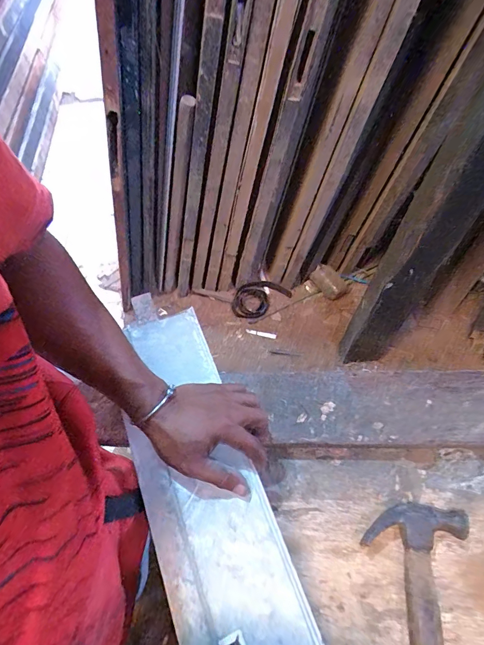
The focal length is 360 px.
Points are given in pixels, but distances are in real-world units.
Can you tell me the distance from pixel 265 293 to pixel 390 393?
89.5 cm

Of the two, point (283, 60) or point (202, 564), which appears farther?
point (283, 60)

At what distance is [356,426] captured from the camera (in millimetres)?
485

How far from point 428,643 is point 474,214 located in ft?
3.344

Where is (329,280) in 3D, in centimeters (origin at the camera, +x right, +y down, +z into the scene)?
(33.3, -16.1, 138.5)

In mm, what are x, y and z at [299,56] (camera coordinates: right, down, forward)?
(112, -520, 712)

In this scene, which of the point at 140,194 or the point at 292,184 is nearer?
the point at 140,194

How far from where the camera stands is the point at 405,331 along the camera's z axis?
1.287m

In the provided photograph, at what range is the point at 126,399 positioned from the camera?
0.377 m

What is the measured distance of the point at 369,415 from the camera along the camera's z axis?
49.2cm

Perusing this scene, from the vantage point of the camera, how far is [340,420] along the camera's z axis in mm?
489

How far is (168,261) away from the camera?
4.425ft

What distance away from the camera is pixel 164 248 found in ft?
4.263

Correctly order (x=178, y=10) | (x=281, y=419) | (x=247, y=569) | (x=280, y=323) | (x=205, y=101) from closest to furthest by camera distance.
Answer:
(x=247, y=569) < (x=281, y=419) < (x=178, y=10) < (x=205, y=101) < (x=280, y=323)

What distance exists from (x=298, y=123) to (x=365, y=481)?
82.6 cm

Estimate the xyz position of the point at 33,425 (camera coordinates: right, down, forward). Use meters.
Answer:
(-0.130, 0.064, 0.223)

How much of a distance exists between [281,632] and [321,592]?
9.3 centimetres

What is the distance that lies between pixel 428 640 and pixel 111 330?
1.512 ft

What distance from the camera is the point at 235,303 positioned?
1.399 metres

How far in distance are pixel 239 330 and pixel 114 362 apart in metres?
1.010

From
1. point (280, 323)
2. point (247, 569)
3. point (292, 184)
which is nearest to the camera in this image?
point (247, 569)

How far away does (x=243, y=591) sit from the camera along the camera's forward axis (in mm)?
357
